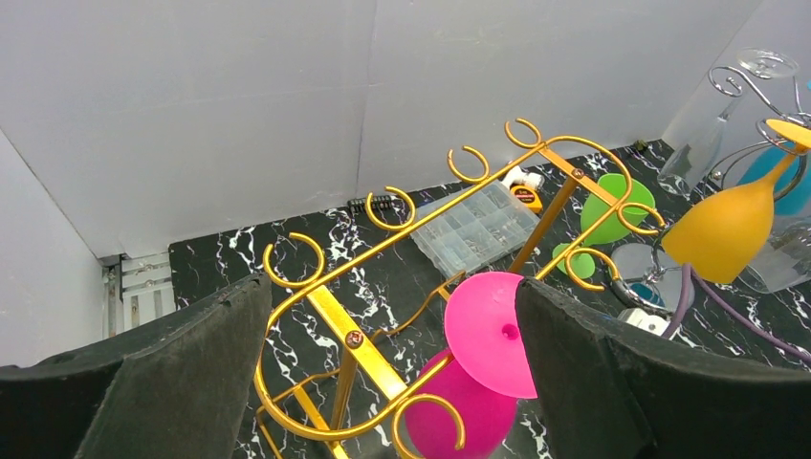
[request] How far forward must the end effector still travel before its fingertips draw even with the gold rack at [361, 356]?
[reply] 0.6cm.
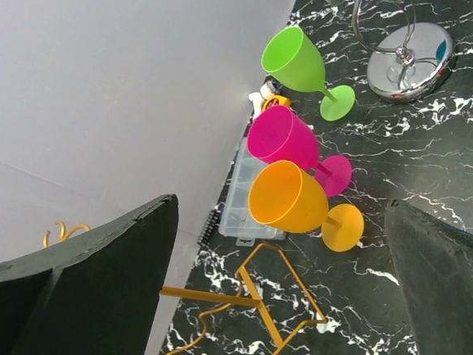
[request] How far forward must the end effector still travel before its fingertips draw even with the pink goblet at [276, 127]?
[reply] 29.0cm.
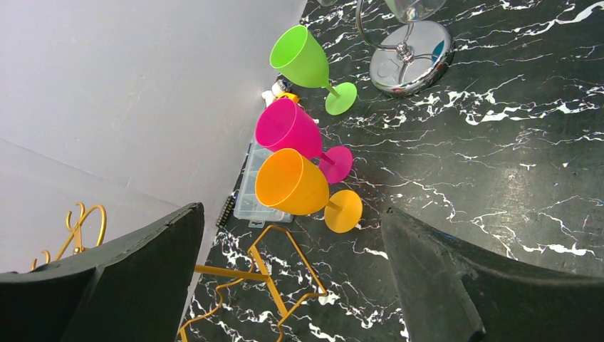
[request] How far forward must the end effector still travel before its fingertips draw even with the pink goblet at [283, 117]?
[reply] 30.1cm.
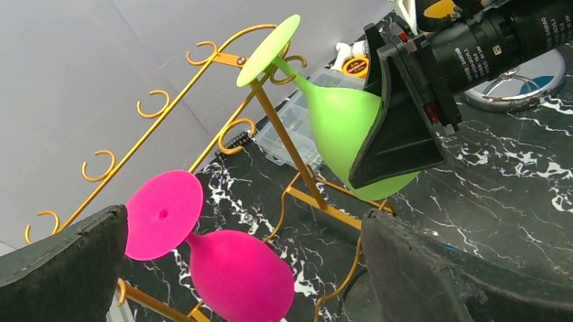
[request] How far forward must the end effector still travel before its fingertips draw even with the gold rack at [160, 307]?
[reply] 6.7cm.
